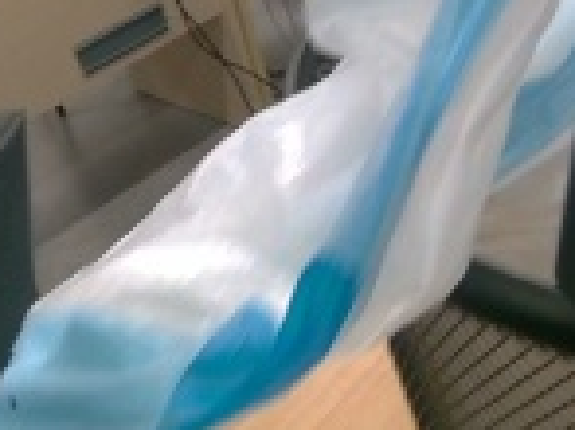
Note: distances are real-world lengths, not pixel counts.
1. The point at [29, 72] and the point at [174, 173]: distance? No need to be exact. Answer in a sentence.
Between the point at [29, 72] and the point at [174, 173], the distance is 0.5 m.
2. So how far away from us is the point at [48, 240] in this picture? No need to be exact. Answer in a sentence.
The photo places the point at [48, 240] at a depth of 1.8 m.
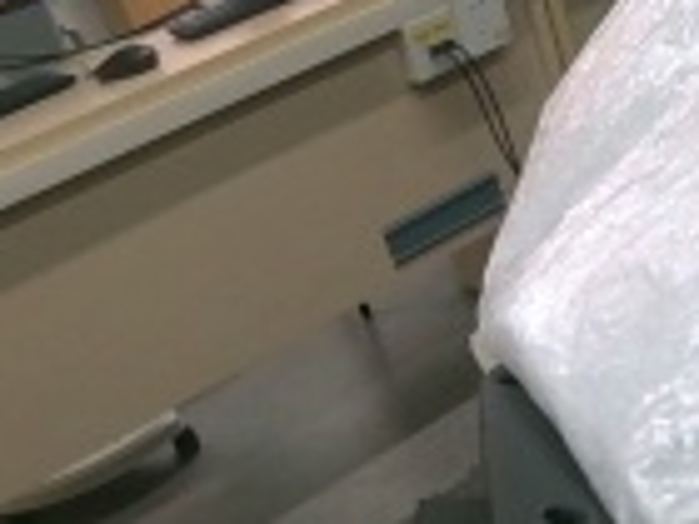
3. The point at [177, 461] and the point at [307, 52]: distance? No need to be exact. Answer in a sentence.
Between the point at [177, 461] and the point at [307, 52], the distance is 0.9 m.
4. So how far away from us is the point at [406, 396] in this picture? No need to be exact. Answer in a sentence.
The photo places the point at [406, 396] at a depth of 2.0 m.
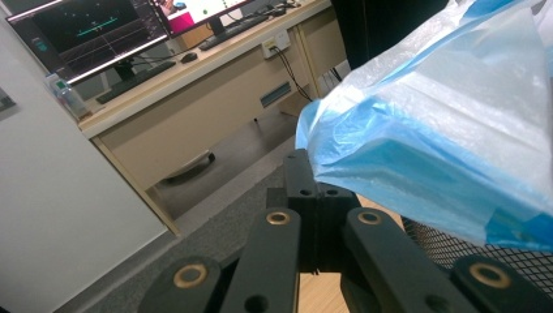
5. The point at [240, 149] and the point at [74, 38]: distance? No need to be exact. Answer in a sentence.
Between the point at [240, 149] and the point at [74, 38], the distance is 1.1 m.
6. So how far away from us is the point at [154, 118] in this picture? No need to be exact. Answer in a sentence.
The photo places the point at [154, 118] at a depth of 1.3 m.
